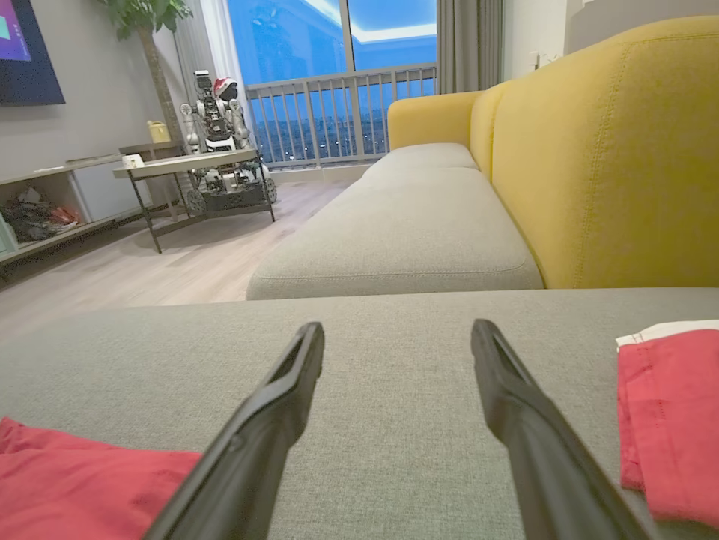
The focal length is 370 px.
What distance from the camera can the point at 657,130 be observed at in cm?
43.3

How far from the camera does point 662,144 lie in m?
0.44

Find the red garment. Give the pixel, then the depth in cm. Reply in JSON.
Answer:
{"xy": [46, 487], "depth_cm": 21.9}

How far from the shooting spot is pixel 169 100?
305.3cm

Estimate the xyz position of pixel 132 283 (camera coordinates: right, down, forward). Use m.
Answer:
(-1.010, 0.062, 1.740)

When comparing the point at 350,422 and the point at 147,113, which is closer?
the point at 350,422

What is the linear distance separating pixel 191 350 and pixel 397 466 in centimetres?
27.1

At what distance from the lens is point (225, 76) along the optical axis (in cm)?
351.2

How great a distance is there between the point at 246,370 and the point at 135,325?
0.772 feet

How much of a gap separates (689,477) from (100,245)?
2871mm

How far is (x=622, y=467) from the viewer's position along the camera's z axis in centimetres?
19.7

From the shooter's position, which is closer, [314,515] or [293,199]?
[314,515]

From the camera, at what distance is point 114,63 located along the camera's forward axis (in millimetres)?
2853

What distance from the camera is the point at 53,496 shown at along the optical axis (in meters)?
0.21

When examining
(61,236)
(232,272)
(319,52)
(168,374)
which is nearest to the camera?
(168,374)

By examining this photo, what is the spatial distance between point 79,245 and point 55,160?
55.8 centimetres

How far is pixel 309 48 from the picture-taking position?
3.44 metres

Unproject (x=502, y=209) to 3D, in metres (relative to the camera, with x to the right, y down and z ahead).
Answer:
(0.362, -0.151, 0.907)
